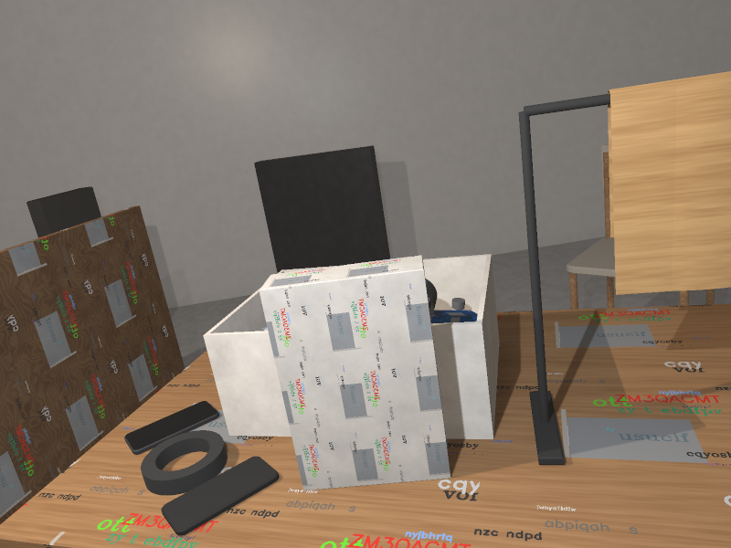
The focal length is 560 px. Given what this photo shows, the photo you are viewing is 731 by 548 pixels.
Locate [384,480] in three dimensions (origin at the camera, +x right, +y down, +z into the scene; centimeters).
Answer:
(2.3, 25.9, 70.0)

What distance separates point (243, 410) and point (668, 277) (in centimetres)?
60.4

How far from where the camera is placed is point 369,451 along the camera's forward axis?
0.688 m

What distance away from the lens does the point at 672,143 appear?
1.995 feet

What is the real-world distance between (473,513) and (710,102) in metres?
0.512

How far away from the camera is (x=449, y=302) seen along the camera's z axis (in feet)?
3.343

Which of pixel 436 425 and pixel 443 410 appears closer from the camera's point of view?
pixel 436 425

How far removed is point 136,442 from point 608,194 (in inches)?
81.39

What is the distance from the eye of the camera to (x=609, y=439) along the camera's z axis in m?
0.716

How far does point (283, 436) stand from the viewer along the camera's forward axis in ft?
2.756

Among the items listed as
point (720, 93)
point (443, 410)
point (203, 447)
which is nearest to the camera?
point (720, 93)

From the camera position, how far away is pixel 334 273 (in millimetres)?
647

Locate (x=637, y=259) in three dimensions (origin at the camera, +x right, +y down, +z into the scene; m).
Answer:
(0.317, -0.017, 0.653)

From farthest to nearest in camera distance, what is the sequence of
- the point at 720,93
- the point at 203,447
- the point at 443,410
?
the point at 203,447, the point at 443,410, the point at 720,93

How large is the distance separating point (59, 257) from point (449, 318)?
30.52 inches

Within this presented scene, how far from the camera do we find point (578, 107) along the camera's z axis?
620mm

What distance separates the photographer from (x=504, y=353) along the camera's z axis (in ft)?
3.220

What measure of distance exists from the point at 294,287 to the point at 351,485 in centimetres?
27.0

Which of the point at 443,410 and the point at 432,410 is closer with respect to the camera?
the point at 432,410

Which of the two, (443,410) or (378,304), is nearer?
(378,304)

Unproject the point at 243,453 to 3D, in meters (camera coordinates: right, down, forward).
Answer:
(-0.177, 0.261, 0.814)

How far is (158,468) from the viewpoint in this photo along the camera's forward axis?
794 mm

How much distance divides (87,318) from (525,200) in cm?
93.6
